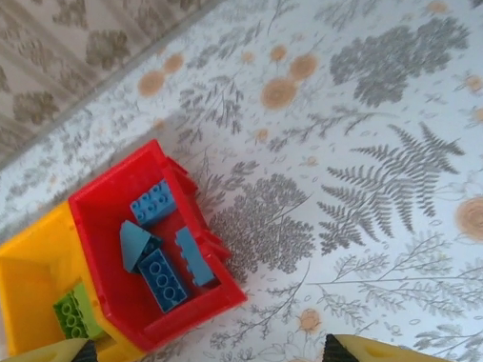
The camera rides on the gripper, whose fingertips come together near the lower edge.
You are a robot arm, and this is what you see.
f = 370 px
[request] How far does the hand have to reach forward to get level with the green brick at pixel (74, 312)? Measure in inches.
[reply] 10.8 in.
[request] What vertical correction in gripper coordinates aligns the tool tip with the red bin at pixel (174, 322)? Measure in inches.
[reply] 7.0 in down.
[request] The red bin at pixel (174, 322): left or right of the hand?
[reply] Left.
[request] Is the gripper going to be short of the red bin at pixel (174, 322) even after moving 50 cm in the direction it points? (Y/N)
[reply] N.
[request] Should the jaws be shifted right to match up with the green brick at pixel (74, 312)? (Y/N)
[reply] N.
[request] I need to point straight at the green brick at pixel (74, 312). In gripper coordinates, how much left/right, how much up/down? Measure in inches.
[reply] 6.0 in to the left and 8.6 in down.
